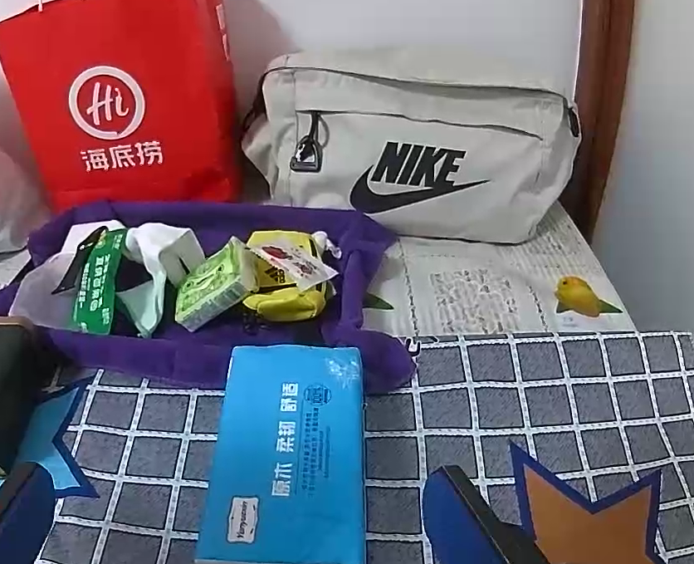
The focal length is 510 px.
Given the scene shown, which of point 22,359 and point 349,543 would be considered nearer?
point 349,543

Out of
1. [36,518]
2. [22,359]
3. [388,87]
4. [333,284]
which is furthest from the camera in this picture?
[388,87]

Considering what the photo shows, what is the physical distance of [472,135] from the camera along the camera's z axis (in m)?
0.503

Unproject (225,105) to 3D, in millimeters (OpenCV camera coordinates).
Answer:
(-125, -194, 524)

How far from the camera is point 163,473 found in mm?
320

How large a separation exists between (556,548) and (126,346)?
34.7 cm

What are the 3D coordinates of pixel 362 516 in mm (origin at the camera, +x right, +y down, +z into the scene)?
(12, 122, 251)

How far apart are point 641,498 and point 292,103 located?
1.577 ft

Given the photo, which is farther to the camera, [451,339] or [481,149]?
[481,149]

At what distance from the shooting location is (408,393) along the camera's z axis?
0.379m

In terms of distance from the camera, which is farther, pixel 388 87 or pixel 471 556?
pixel 388 87

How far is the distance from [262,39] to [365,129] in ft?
0.647

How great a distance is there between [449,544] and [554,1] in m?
0.696

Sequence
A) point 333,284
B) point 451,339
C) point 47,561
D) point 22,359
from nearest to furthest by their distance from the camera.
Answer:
1. point 47,561
2. point 22,359
3. point 451,339
4. point 333,284

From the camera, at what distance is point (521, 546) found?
0.261 ft

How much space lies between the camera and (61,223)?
503 millimetres

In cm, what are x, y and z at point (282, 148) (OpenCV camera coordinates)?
(-6.5, -14.3, 53.0)

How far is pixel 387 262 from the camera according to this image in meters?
0.507

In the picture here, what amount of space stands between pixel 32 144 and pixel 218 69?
0.760 feet

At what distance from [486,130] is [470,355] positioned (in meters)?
0.242

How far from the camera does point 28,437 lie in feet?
1.085

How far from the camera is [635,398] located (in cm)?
37.4

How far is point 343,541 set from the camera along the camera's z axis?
23.8 cm
